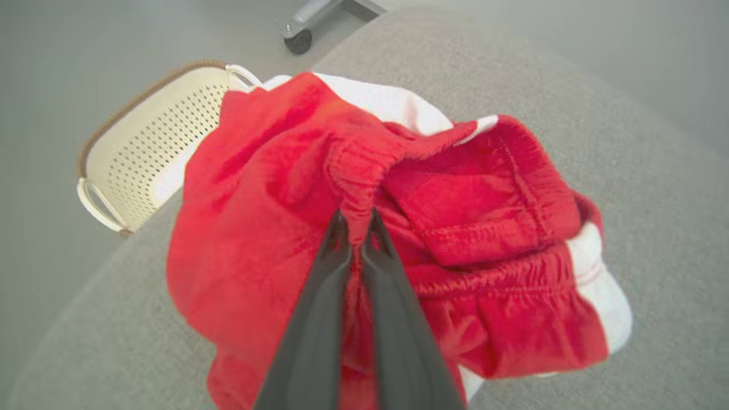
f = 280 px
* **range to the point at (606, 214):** 17.7 centimetres.
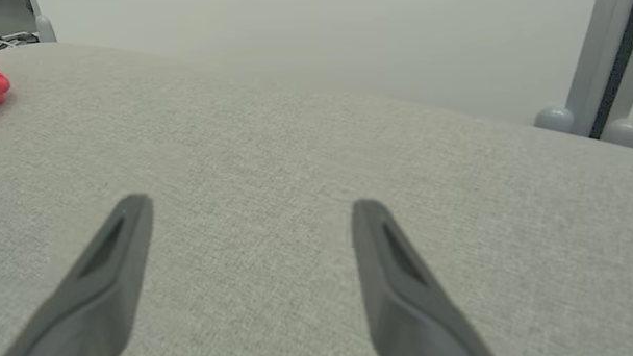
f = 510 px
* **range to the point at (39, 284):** 23.5 centimetres.
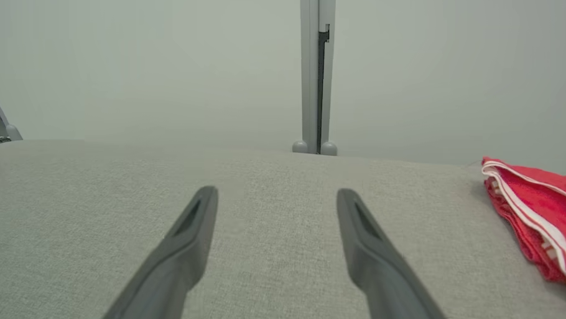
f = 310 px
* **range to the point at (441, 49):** 58.7 centimetres.
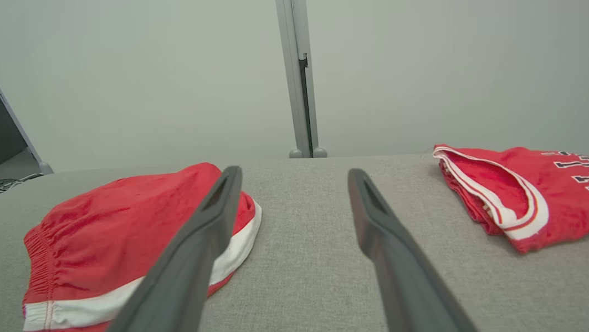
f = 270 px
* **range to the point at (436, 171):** 39.6 centimetres.
